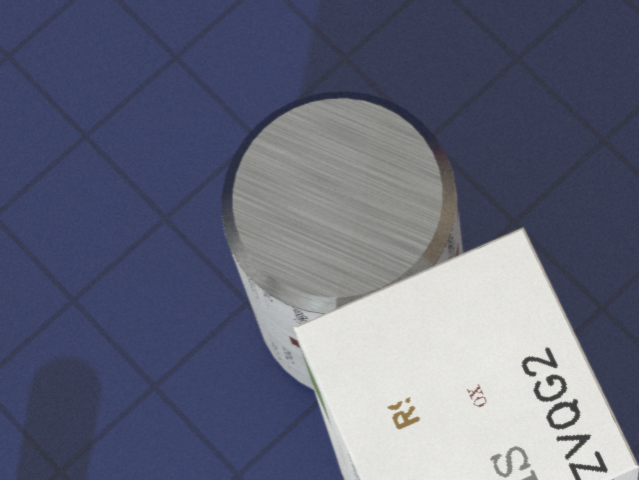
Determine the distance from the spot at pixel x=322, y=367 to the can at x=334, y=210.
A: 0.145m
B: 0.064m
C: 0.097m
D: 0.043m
C
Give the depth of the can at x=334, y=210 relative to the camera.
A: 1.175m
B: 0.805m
B
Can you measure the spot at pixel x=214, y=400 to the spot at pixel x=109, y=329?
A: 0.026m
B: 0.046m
B
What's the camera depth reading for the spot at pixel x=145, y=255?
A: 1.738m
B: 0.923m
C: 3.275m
B
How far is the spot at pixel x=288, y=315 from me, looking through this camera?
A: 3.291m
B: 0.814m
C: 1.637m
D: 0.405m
B
